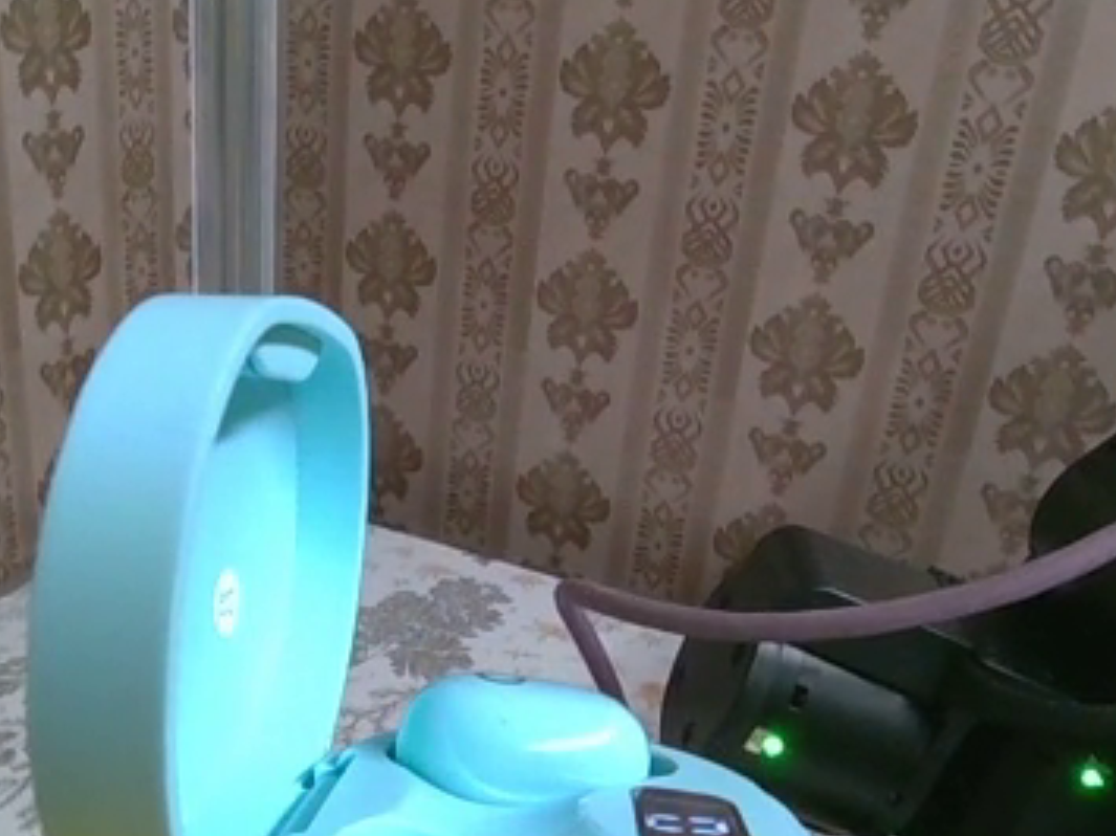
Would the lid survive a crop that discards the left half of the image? no
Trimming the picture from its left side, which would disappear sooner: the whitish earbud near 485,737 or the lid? the lid
